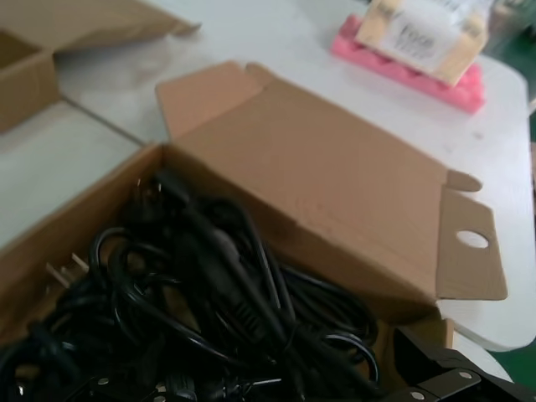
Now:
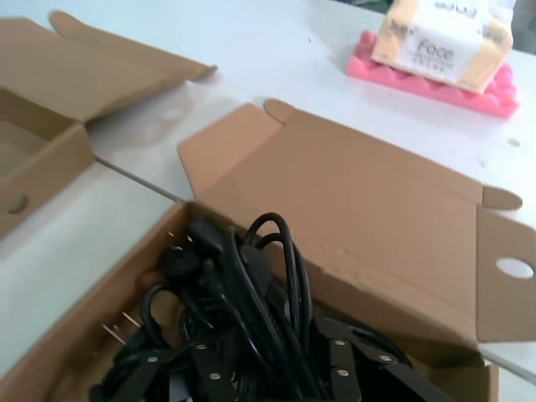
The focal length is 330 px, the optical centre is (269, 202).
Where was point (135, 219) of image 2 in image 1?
[101, 161]
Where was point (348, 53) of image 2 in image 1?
[333, 33]
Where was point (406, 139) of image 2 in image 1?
[382, 119]
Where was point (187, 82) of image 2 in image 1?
[168, 36]
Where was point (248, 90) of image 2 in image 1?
[231, 52]
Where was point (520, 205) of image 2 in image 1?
[480, 188]
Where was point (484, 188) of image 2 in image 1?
[449, 172]
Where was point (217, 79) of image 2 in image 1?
[199, 38]
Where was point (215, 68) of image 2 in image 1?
[199, 26]
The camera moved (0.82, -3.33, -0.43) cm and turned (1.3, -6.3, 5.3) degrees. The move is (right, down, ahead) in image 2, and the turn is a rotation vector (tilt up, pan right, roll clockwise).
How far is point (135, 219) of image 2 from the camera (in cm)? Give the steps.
Match in image 1: (101, 161)
Lens distortion: small
Corrected for the turn = (101, 161) rotated by (-1.3, 6.3, -5.3) degrees = (142, 184)
Parallax in y = 184 − 219 = -35 px
Pixels from centre = 184 − 202 = -18 px
Depth = (focal length × move down − pixels from centre × move ahead) ÷ parallax = (330 × (-3.33) − (-18) × (-0.43)) ÷ (-35) = (-1098.9 − 7.74) ÷ (-35) = -1106.64 ÷ (-35) = 31.6 cm
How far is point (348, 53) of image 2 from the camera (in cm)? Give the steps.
Match in image 1: (333, 33)
Lens distortion: small
Corrected for the turn = (333, 33) rotated by (-1.3, 6.3, -5.3) degrees = (355, 31)
Parallax in y = 31 − 53 = -22 px
Pixels from centre = 31 − 202 = -171 px
Depth = (focal length × move down − pixels from centre × move ahead) ÷ parallax = (330 × (-3.33) − (-171) × (-0.43)) ÷ (-22) = (-1098.9 − 73.53) ÷ (-22) = -1172.43 ÷ (-22) = 53.3 cm
